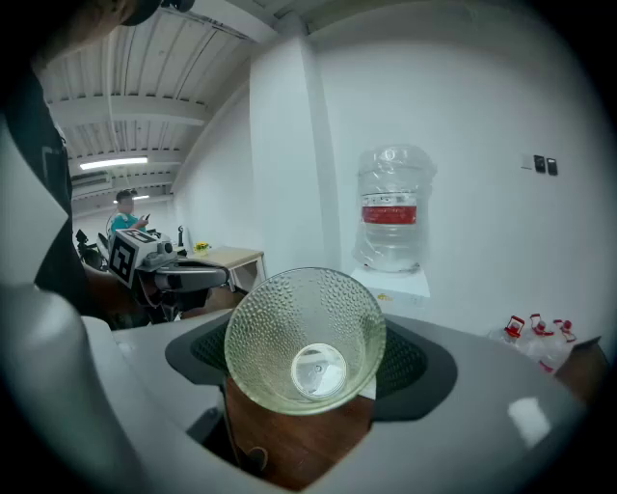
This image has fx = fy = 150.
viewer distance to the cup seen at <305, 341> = 0.098 metres
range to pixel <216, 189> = 1.826 metres
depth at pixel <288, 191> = 0.852 metres
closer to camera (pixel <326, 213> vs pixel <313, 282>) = Pixel <313, 282>
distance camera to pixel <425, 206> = 0.406 metres
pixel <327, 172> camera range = 0.815 metres
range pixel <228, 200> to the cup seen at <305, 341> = 1.998 metres
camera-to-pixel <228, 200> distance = 1.692 metres
